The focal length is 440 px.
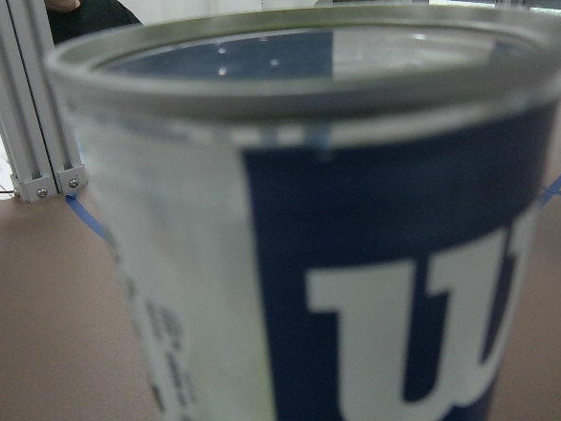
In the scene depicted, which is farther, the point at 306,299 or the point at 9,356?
the point at 9,356

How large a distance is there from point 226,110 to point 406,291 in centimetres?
8.5

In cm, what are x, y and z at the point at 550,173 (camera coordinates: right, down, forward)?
(33.1, -4.5, 53.8)

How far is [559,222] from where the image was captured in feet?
1.452

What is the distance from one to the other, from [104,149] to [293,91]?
0.076 meters

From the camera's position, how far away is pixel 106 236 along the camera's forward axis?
40.6cm

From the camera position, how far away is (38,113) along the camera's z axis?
1.427 feet

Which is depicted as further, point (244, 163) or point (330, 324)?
point (330, 324)

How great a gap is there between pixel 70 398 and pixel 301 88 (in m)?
0.238

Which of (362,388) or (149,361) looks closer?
(362,388)

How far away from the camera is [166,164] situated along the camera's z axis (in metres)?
0.141

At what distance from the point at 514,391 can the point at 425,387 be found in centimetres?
13.9

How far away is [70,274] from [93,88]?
23.7 cm

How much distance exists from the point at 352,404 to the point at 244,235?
0.071 m

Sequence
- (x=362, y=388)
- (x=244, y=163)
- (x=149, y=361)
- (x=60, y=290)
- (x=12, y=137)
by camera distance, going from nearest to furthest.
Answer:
(x=244, y=163)
(x=362, y=388)
(x=149, y=361)
(x=60, y=290)
(x=12, y=137)

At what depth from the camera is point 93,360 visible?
293mm

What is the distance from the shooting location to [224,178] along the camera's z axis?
131 millimetres

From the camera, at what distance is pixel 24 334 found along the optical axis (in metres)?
0.312

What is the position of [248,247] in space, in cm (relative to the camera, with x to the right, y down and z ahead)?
(-1.0, 1.1, 13.2)

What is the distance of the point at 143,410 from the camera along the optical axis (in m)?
0.261

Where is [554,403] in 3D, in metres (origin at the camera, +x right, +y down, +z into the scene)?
(0.165, 0.116, 0.264)

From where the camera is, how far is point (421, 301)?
6.30 inches

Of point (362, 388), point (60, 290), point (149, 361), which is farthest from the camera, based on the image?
point (60, 290)
